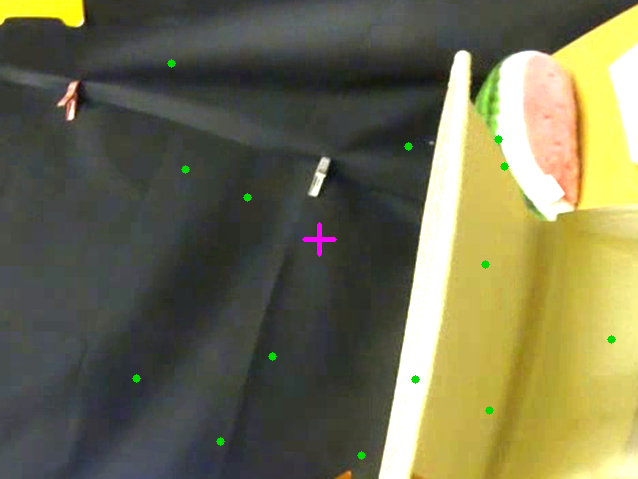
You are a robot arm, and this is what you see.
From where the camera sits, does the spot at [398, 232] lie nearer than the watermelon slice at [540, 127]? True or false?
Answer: False
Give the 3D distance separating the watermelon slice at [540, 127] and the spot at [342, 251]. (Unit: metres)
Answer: 0.730 m
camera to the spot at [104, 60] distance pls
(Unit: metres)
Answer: 0.990 m
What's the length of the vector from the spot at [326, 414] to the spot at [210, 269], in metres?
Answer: 0.493 m
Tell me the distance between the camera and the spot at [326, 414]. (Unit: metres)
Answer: 1.015 m
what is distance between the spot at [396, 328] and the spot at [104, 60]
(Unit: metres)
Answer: 1.119 m
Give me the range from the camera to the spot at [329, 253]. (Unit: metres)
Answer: 1.145 m
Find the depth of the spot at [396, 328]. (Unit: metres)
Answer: 1.106 m
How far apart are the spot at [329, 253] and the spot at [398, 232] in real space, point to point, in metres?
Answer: 0.201 m
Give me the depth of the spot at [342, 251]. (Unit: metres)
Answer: 1.152 m
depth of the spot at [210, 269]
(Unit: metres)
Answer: 1.064 m
